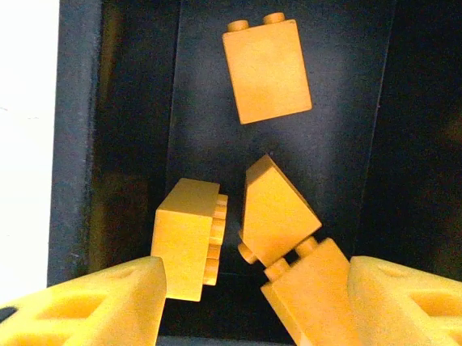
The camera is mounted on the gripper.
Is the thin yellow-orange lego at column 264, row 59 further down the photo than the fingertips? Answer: no
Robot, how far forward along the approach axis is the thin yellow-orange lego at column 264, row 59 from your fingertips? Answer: approximately 6.7 cm
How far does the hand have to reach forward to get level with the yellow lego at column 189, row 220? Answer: approximately 1.9 cm
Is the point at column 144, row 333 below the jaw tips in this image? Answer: yes
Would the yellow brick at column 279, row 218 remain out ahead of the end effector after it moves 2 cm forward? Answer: yes
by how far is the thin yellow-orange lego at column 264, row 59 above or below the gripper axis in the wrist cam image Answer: up 4.9 cm
